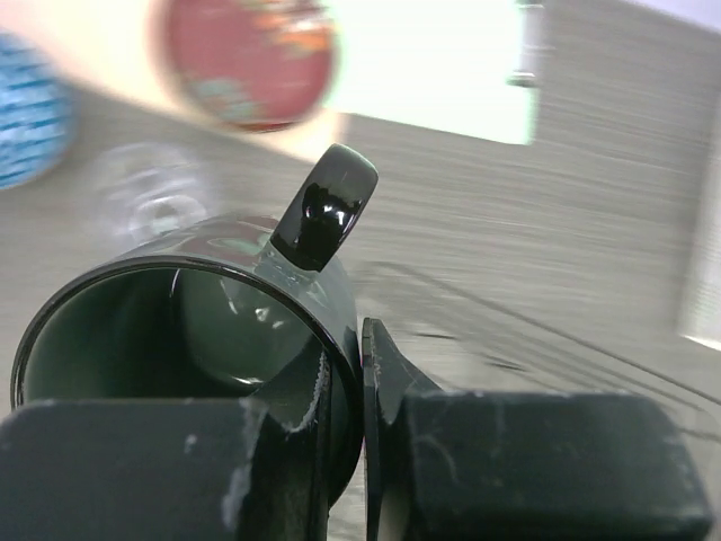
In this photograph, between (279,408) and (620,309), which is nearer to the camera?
(279,408)

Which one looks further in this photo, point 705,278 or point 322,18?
point 705,278

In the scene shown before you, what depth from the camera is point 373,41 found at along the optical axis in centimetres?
43.7

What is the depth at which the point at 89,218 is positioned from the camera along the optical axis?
0.369 meters

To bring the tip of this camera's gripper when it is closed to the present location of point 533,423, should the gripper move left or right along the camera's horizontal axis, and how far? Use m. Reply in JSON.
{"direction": "right", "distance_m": 0.016}

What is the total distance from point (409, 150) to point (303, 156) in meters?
0.108

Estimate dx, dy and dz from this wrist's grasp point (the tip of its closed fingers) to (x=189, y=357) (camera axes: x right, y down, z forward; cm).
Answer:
(-6.6, 1.6, 3.0)

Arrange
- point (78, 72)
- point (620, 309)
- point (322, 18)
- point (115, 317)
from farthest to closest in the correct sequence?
point (620, 309)
point (322, 18)
point (78, 72)
point (115, 317)

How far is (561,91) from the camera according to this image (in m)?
0.498

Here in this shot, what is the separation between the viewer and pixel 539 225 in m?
0.481

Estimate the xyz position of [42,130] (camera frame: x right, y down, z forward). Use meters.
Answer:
(-0.230, -0.103, 0.315)

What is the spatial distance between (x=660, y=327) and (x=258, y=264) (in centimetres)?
55.7

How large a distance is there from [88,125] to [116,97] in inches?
1.34

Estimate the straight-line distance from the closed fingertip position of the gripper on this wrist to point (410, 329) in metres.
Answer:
0.294

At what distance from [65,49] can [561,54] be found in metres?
0.499

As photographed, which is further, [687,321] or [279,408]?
[687,321]

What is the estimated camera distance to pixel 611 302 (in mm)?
500

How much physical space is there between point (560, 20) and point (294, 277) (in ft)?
1.781

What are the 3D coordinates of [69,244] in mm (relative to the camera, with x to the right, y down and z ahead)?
(-243, -24, 364)

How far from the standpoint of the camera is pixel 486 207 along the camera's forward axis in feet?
1.526

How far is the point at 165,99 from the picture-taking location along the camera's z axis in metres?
0.387

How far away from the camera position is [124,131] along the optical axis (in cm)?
37.9

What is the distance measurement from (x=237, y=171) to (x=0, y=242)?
196 mm

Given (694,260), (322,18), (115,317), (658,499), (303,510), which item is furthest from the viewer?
(694,260)

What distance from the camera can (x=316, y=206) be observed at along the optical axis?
0.109m

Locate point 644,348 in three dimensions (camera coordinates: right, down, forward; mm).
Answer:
(329, 88, 509)

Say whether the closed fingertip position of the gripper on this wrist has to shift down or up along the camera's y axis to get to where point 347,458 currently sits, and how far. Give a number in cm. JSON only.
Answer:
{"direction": "down", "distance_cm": 3.2}
